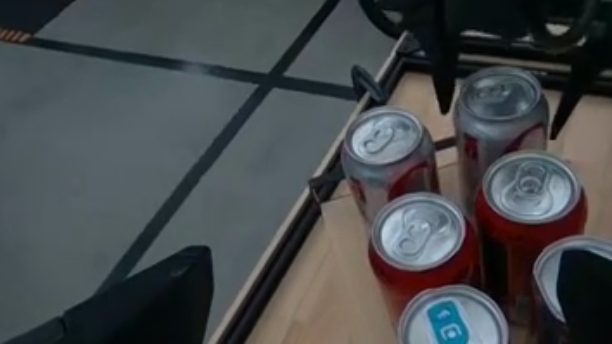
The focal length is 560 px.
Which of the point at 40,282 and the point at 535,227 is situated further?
the point at 40,282

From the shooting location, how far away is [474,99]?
14.85 inches

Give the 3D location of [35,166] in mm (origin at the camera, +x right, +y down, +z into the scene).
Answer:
(-1098, -20, 2338)

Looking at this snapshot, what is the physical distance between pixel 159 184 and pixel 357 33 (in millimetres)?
1027

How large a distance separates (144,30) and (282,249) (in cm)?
247.0

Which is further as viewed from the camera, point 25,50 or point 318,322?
point 25,50

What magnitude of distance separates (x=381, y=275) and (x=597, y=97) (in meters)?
0.522

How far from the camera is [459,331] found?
262 millimetres

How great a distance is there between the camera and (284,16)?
2.623 meters

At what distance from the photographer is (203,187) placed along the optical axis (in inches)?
78.88

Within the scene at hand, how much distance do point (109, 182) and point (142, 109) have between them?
401 millimetres

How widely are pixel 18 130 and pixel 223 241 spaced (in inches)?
51.72

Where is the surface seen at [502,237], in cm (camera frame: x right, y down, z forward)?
(11.4, 3.8, 31.7)

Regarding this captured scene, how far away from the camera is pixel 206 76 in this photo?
2456 mm

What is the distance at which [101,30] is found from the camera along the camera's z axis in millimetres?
2980

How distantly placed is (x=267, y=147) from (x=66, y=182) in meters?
0.814

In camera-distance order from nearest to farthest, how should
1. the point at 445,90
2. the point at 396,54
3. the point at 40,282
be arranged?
the point at 445,90, the point at 396,54, the point at 40,282

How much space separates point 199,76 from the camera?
2472 mm

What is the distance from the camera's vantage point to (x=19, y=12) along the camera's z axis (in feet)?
11.059

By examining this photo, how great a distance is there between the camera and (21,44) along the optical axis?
10.191 feet

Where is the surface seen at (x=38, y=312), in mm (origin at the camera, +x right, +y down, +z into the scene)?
(-845, 445, 1814)

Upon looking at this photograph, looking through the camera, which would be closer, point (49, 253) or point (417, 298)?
point (417, 298)

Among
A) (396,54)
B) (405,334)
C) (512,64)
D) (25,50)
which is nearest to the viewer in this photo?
(405,334)
